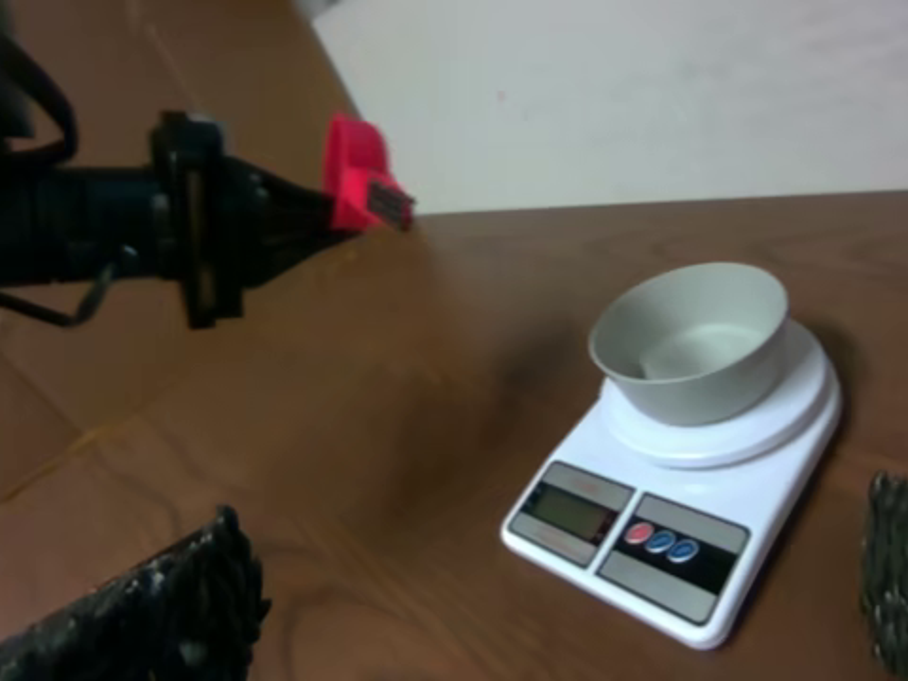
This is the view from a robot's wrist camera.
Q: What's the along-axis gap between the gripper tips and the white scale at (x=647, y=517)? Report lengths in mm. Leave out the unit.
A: 196
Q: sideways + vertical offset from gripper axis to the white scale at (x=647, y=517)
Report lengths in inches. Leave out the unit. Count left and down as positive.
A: (-2.2, 6.3)
